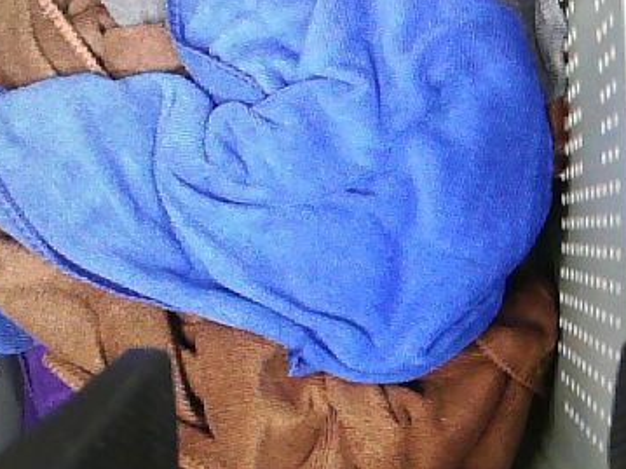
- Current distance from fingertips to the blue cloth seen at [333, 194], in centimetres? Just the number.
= 22.1
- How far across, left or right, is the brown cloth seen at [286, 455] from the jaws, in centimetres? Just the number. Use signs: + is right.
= -3.7
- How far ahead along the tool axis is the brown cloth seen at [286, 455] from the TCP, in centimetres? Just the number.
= 16.7
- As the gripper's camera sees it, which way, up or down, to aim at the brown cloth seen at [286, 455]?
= down
